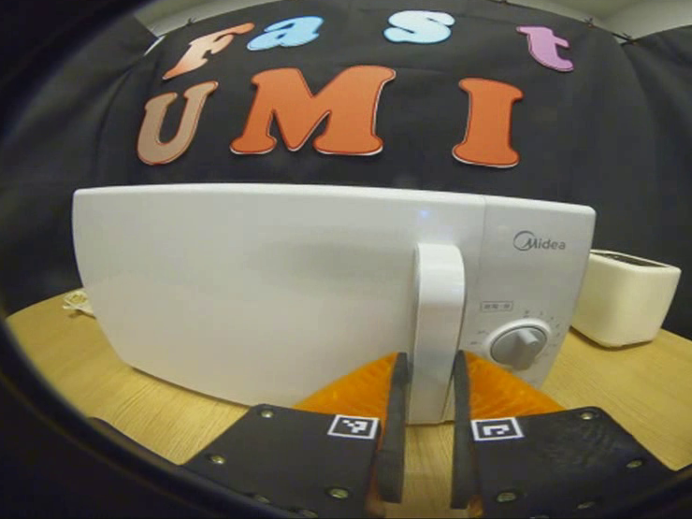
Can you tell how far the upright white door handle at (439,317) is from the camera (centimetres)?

The camera is 13 cm from the upright white door handle at (439,317).

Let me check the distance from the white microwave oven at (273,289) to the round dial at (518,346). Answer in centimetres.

About 15 cm, straight-line.

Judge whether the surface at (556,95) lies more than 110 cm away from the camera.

No.

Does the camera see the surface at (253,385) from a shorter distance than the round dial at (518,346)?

No.

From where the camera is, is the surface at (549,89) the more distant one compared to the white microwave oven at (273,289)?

Yes.

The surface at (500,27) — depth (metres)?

Depth: 0.47 m.

